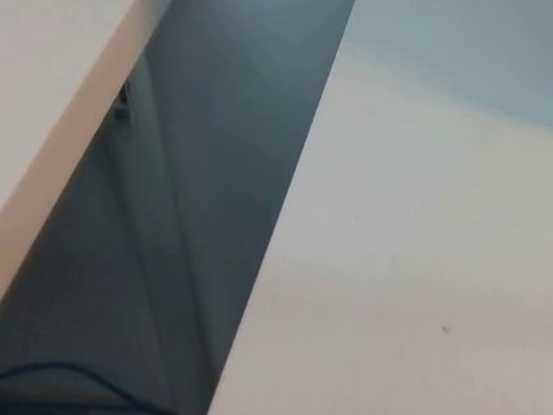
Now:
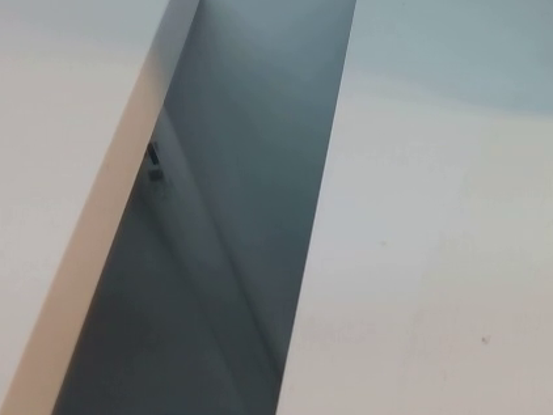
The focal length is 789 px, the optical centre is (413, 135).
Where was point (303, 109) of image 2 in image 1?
[283, 78]
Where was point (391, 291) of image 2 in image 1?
[358, 266]
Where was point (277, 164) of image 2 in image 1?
[245, 128]
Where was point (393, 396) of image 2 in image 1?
[346, 368]
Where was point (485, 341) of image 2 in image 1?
[445, 330]
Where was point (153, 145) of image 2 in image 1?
[127, 83]
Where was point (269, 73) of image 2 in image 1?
[256, 36]
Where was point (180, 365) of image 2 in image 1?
[104, 314]
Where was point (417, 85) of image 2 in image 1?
[412, 72]
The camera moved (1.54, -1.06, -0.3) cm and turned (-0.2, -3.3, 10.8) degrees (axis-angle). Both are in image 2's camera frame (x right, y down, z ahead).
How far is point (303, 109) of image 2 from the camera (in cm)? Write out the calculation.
Match in image 1: (283, 78)
Lens distortion: small
Corrected for the turn = (283, 78) rotated by (0.2, 3.3, -10.8) degrees = (320, 97)
Shift in x = 320 - 303 = 17 px
Pixels from centre = 320 - 413 = -93 px
Depth = (focal length * move right - pixels from centre * move ahead) / shift = (789 * 1.54 - (-93) * (-0.3)) / 17 = (1215.06 - 27.9) / 17 = 1187.16 / 17 = 69.8 cm
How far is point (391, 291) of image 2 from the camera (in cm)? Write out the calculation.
Match in image 1: (358, 266)
Lens distortion: small
Corrected for the turn = (358, 266) rotated by (0.2, 3.3, -10.8) degrees = (428, 267)
Shift in x = 428 - 391 = 37 px
Pixels from centre = 428 - 413 = 15 px
Depth = (focal length * move right - pixels from centre * move ahead) / shift = (789 * 1.54 - 15 * (-0.3)) / 37 = (1215.06 - (-4.5)) / 37 = 1219.56 / 37 = 33.0 cm
